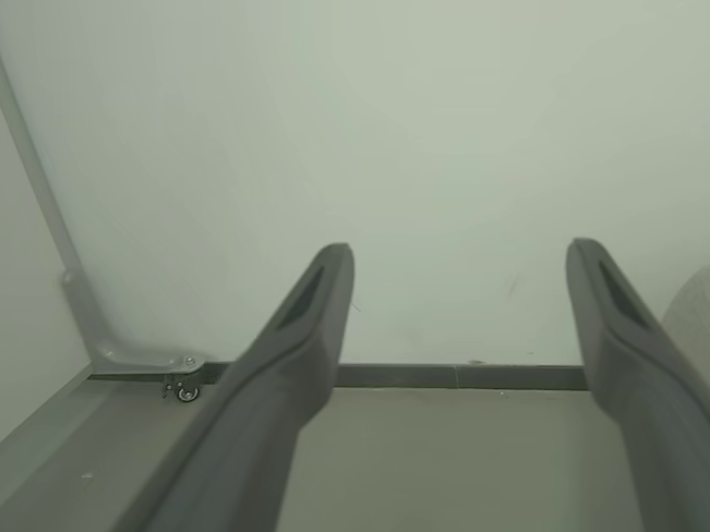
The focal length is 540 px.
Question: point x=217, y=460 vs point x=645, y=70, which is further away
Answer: Point x=645, y=70

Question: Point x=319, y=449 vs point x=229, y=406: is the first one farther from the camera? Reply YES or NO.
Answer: YES

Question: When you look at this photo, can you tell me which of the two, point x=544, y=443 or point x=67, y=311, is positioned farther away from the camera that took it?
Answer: Point x=67, y=311

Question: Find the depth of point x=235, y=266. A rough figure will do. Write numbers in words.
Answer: Ninety-three centimetres

